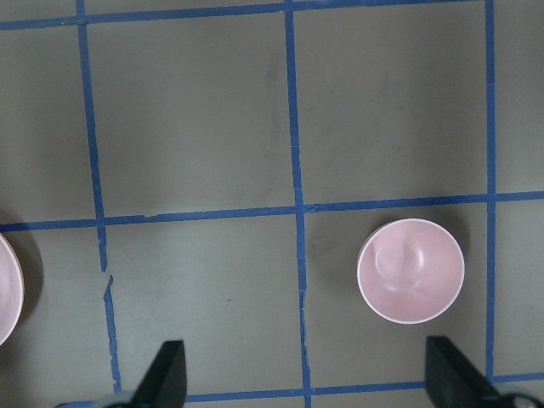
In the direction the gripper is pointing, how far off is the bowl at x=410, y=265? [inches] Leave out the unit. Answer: 12.7
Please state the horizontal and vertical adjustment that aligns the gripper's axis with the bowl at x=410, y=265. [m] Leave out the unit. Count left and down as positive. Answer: (-0.154, 0.050)
